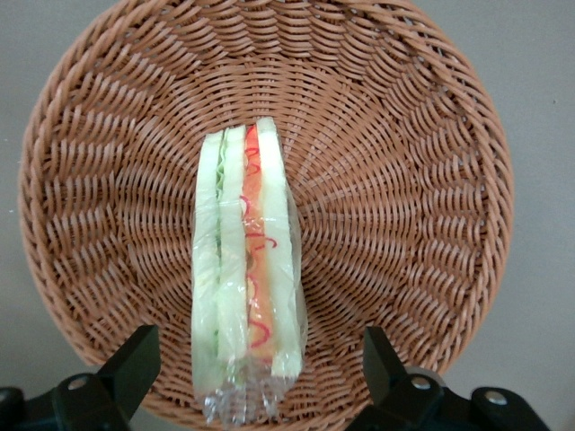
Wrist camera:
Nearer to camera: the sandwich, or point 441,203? The sandwich
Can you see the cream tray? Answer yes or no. No
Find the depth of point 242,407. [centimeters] 14.3 centimeters
